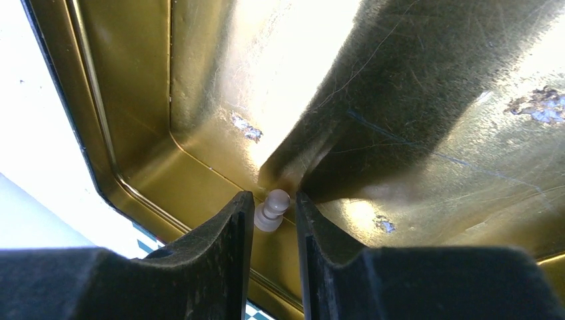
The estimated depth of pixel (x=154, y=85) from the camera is 5.0 inches.
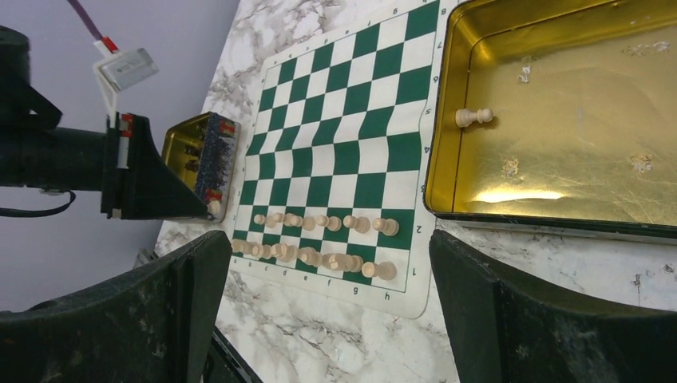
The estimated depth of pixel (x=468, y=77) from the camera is 12.0 inches.
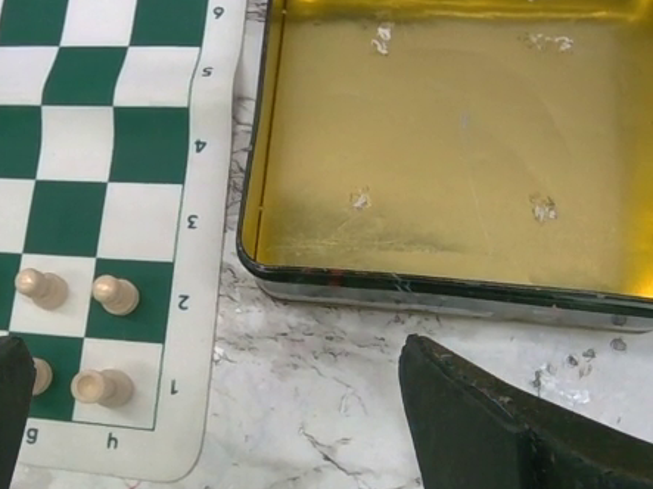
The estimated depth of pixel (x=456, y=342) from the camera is 10.8 inches.
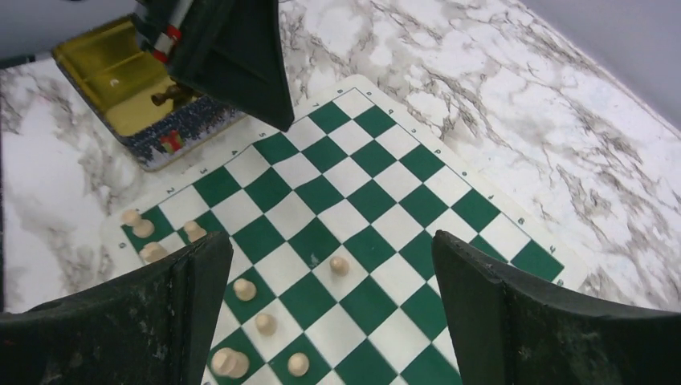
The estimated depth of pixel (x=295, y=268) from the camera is 12.3 inches.
